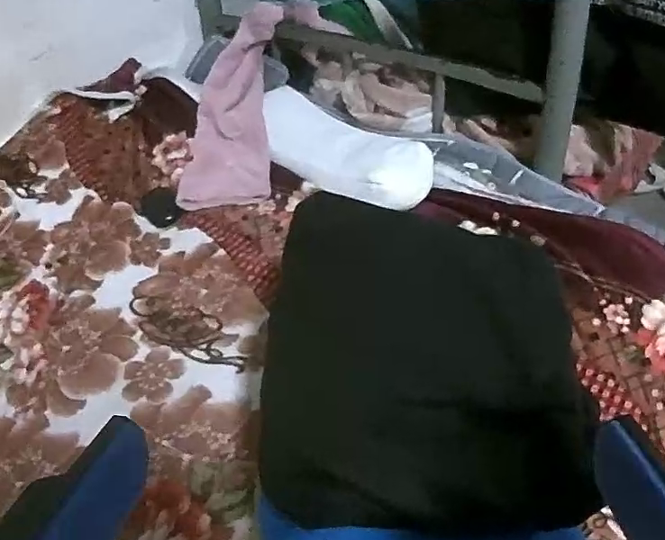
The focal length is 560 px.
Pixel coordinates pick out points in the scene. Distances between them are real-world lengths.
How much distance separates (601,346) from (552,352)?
0.210 meters

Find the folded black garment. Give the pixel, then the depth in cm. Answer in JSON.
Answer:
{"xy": [420, 361], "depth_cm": 44.2}

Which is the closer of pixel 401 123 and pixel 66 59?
pixel 401 123

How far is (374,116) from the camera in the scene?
0.874 m

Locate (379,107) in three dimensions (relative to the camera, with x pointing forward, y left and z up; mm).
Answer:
(868, -75, 264)

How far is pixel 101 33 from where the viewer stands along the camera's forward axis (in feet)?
3.422

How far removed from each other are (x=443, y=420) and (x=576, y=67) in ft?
1.730

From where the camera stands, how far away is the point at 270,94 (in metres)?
0.970

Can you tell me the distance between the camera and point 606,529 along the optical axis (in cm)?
46.9

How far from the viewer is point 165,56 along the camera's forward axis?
1.188m

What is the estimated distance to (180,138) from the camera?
97.2 cm

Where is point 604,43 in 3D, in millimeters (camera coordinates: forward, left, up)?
(623, -354, 301)

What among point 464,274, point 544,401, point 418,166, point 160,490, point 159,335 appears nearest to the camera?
point 544,401

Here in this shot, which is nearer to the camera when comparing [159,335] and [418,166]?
[159,335]

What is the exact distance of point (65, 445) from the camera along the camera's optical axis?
61.3 cm

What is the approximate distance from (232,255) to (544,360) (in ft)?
1.756

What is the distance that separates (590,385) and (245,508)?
15.64 inches

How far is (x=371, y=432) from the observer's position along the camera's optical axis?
40.1 centimetres
